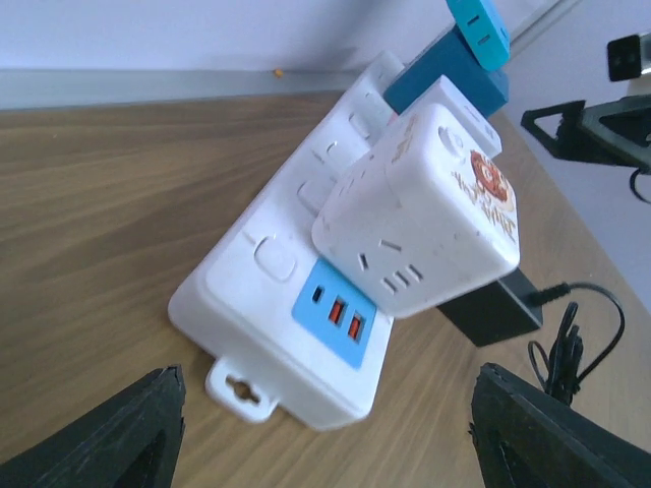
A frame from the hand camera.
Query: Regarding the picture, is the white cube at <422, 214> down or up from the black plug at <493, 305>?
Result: up
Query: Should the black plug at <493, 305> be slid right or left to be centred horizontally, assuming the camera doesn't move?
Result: left
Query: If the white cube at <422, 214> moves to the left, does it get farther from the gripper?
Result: nope
